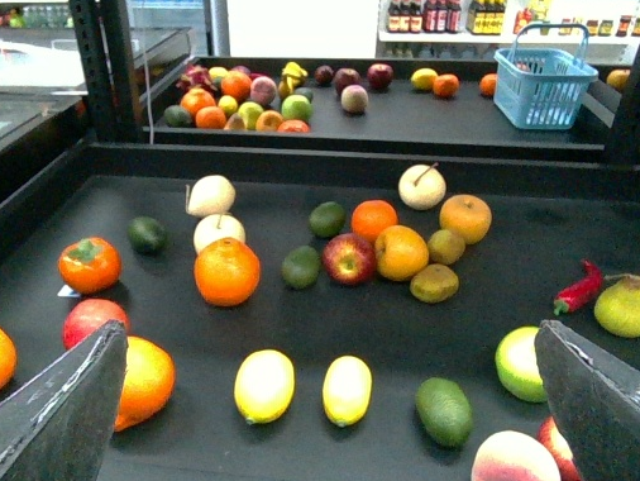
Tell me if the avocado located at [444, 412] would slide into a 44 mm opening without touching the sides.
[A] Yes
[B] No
[B] No
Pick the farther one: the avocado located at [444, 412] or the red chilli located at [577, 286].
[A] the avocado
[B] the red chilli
[B] the red chilli
